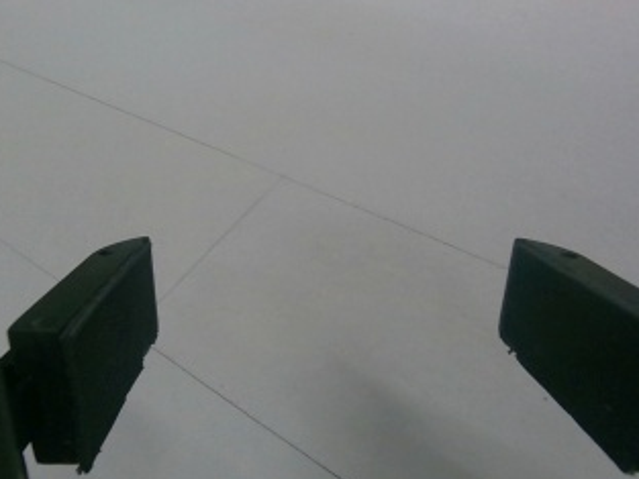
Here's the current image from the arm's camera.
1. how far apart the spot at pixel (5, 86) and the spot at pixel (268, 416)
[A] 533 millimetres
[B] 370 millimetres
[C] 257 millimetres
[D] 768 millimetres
C
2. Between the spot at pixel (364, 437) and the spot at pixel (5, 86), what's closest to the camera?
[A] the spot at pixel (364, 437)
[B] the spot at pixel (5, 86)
A
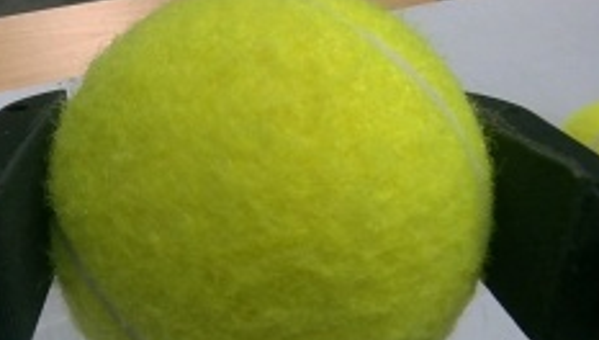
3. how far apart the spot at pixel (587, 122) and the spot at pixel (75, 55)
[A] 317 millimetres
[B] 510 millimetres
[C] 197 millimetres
A
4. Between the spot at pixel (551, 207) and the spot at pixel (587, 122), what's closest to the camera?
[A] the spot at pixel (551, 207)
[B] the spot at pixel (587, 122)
A
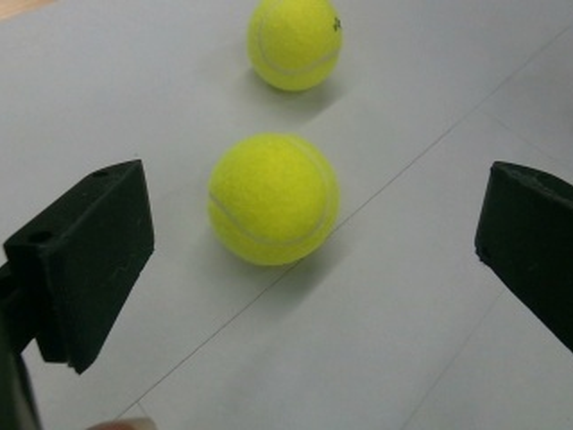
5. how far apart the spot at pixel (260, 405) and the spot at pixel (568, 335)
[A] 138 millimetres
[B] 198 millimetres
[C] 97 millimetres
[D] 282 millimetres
A
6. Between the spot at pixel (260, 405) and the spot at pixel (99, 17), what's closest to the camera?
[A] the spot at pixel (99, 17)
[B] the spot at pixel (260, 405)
B
